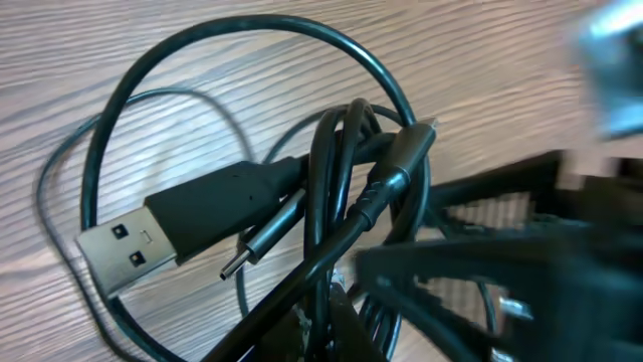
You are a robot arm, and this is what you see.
> Work out how far the point at (171, 138) is from the camera's viewpoint. Give it in inches. Tell me briefly.
I'd estimate 10.7 inches.
> What's the range from the camera to the point at (288, 131)? Give it in inches. Tell me briefly.
Maybe 12.1 inches.
> Can you tell how far the point at (262, 141) is from the camera? Give it in inches. Tell me briefly.
Looks like 11.7 inches.
> Estimate the distance that separates the point at (262, 141) and the point at (288, 131). Give it in inches. Tell me briefly.
About 1.1 inches apart.
> If I'm looking through this camera, how far away is the point at (346, 66)? Give it in inches. Tell me briefly.
Its depth is about 13.2 inches.
> Which would the camera see as farther away: the point at (411, 306) or the point at (287, 262)? Tell me briefly.
I'd go with the point at (287, 262).
> Work out how far the point at (516, 126) is from the camera's viewpoint. Give it in inches. Tell me briefly.
I'd estimate 16.3 inches.
